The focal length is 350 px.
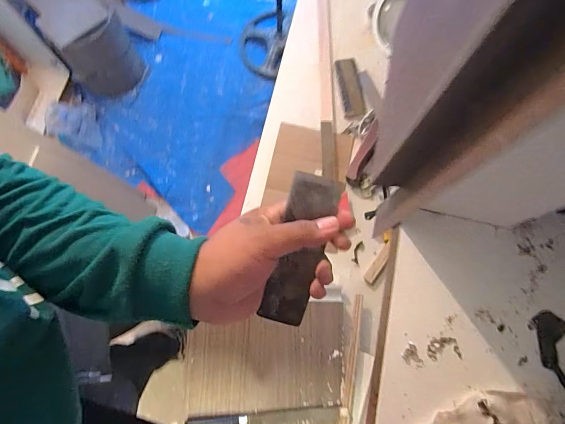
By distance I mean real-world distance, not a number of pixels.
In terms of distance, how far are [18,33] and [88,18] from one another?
1.011ft

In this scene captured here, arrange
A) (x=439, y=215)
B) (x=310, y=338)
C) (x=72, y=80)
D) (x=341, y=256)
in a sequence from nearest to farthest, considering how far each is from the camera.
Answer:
1. (x=439, y=215)
2. (x=310, y=338)
3. (x=341, y=256)
4. (x=72, y=80)

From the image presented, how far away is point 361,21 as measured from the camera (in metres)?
0.991

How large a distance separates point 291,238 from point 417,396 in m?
0.127

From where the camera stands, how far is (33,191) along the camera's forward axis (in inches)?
11.50

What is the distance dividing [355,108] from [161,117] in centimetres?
131.0

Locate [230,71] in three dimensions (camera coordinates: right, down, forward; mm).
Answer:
(-294, -786, 1919)

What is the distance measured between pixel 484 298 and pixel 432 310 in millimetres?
36

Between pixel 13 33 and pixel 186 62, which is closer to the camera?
pixel 13 33

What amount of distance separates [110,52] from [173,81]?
1.260 feet

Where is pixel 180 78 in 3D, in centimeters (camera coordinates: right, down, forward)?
(-57.8, -75.7, 193.3)

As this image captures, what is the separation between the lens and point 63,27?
1.584m

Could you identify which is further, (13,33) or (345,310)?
(13,33)

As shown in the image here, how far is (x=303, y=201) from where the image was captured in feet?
0.976

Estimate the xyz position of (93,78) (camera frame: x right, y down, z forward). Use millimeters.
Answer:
(-1014, -714, 1811)

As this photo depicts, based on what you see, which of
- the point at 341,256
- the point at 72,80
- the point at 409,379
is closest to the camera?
the point at 409,379

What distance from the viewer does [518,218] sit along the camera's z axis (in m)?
0.234

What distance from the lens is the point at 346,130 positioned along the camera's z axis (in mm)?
931

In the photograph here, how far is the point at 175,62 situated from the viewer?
1935mm

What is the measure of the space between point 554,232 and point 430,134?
0.132m

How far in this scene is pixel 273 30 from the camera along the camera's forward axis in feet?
6.097

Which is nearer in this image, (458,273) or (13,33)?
(458,273)

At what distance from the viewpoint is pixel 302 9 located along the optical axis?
3.336ft
